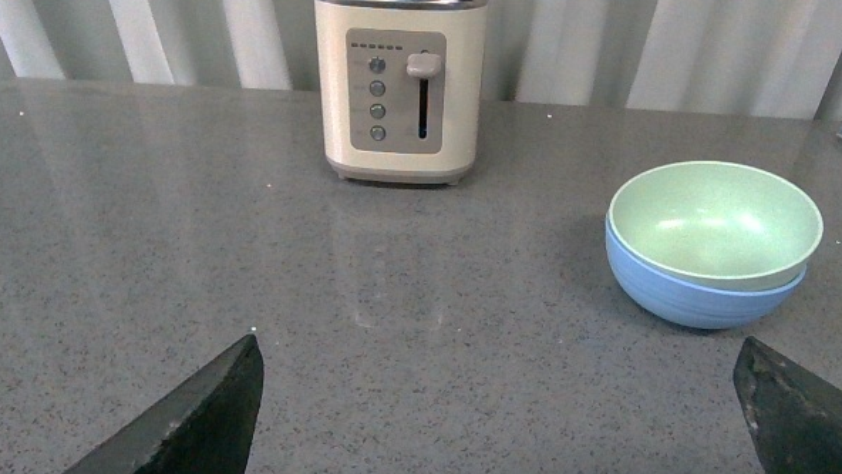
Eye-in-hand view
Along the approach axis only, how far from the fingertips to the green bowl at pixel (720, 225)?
Roughly 31.7 centimetres ahead of the tips.
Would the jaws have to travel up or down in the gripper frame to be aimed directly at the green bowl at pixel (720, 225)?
Move the gripper down.
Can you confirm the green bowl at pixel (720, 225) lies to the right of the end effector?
yes
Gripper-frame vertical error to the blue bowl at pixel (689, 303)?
You'd move 15.1 centimetres down.
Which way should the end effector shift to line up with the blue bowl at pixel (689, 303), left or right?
That's right.
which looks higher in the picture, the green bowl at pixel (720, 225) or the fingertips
The green bowl at pixel (720, 225) is higher in the picture.
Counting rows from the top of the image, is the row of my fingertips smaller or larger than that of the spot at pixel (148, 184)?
The row number is larger for the fingertips.
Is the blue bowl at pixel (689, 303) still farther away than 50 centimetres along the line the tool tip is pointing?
no
